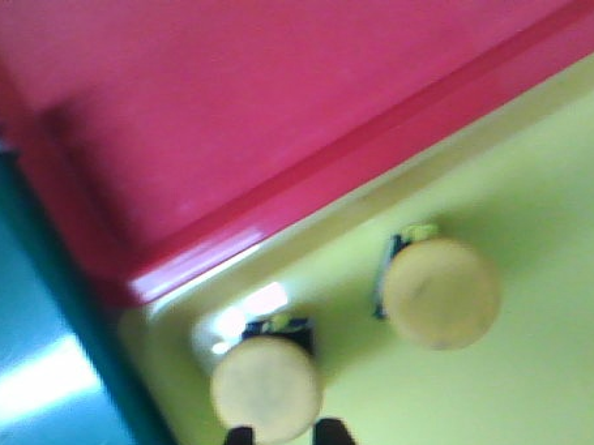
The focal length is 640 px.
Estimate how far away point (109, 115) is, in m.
0.288
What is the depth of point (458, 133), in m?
0.248
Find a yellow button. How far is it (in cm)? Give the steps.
Pixel: (439, 283)
Edge pixels: (386, 271), (495, 315)
Span in pixels = sqrt((495 - 386)**2 + (315 - 271)**2) = 118 px
Actual span ~ 3.8 cm
Depth = focal length * actual span / span in pixels = 640 * 3.8 / 118 = 20.6 cm
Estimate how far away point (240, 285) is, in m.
0.283
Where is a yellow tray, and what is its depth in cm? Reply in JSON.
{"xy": [541, 444], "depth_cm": 28.6}
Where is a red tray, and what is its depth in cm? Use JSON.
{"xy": [182, 129], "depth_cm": 28.7}
